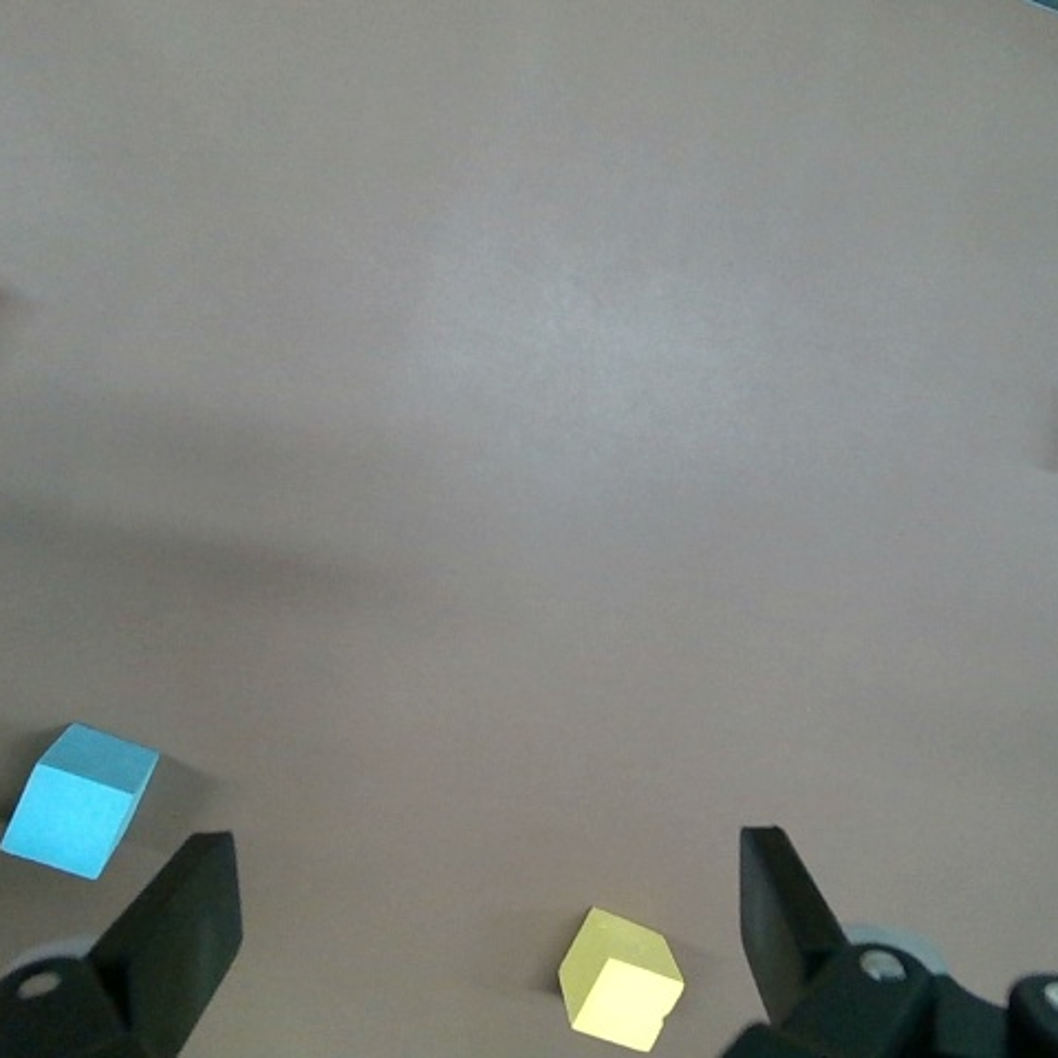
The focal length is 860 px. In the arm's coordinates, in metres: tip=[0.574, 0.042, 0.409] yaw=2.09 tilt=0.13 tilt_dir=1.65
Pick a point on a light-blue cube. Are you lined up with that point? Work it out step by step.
Light-blue cube: pixel (89, 781)
Spot straight below the gripper: (451, 518)
Gap right in the picture ≈ -0.223 m
Gap up in the picture ≈ -0.143 m
Picture right, in the arm's axes = (cos(yaw), sin(yaw)) = (cos(2.09), sin(2.09)) = (-0.496, 0.868)
Picture up, in the arm's axes = (-sin(yaw), cos(yaw)) = (-0.868, -0.496)
Move = gap right × picture right + gap up × picture up = -0.223 × (-0.496, 0.868) + (-0.143) × (-0.868, -0.496) = (0.235, -0.123) m
New position = tip + move = (0.574, 0.042) + (0.235, -0.123) = (0.809, -0.081) m
Distance to move = √(0.235² + (-0.123)²) = 0.265 m
Lined up (within 0.02 m)? 0.265 ≥ 0.02, so no
